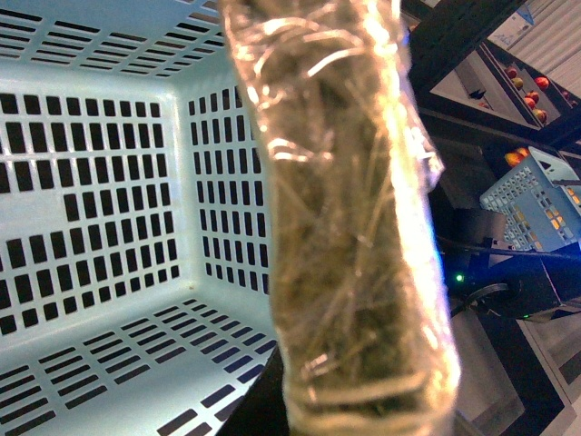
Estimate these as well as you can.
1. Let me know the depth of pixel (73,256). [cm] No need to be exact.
The depth is 28 centimeters.
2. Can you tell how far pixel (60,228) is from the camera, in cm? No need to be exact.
Roughly 27 centimeters from the viewpoint.
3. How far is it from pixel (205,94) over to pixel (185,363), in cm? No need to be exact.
Estimated: 21 centimeters.
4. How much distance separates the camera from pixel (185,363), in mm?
Estimated at 246 millimeters.
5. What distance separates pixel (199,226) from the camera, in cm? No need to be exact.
It's roughly 34 centimeters from the lens.
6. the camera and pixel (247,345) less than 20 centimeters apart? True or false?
False.
